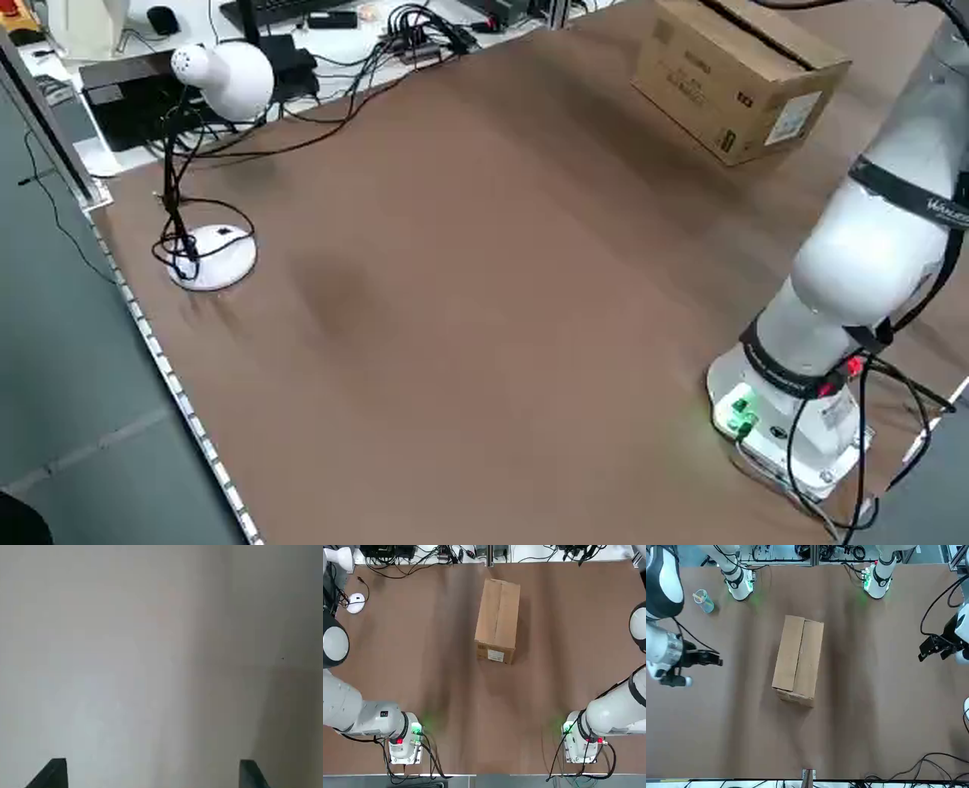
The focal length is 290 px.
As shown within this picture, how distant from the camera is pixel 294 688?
0.59m

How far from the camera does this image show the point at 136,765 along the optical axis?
594 mm

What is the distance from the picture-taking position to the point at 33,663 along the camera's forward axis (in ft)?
1.93

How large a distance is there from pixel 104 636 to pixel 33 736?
0.805 feet

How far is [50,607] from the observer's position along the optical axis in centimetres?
58.5

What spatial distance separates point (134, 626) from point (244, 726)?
302 mm

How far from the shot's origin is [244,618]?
589 mm

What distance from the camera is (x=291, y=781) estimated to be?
59.7 centimetres

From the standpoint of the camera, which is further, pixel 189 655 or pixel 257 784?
pixel 189 655

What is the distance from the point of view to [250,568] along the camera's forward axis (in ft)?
1.92

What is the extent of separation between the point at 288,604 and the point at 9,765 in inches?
25.66

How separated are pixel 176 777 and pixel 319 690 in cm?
34.6

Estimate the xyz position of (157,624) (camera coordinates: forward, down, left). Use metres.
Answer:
(0.588, -0.084, 0.007)

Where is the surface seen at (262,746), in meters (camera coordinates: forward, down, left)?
(0.595, 0.164, -0.209)

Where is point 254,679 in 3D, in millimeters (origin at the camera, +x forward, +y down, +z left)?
(592, 27, -189)

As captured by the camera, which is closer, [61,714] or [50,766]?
[50,766]

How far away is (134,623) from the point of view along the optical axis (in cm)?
58.7

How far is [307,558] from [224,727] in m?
0.39

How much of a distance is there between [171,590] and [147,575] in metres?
0.06

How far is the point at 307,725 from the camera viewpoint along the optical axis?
595 millimetres
